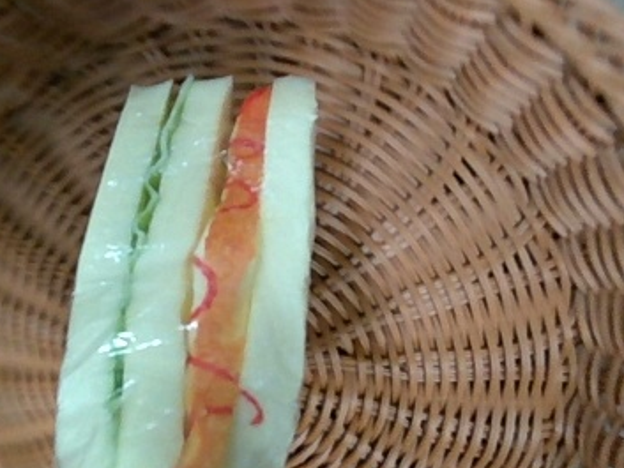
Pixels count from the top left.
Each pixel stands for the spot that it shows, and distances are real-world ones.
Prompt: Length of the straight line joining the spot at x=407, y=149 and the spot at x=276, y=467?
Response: It's about 103 millimetres.

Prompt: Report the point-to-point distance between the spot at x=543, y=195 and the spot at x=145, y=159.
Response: 114 millimetres

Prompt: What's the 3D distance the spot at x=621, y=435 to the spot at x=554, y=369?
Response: 25 millimetres or so.

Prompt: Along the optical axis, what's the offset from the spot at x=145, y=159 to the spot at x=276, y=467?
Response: Looks like -28 millimetres.

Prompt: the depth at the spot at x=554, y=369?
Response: The spot at x=554, y=369 sits about 220 millimetres away.

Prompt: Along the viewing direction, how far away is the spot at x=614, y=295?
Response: The camera is 199 millimetres from the spot at x=614, y=295.

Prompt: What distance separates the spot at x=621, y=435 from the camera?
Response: It's 208 millimetres away.

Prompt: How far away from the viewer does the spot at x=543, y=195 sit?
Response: That's 203 millimetres.

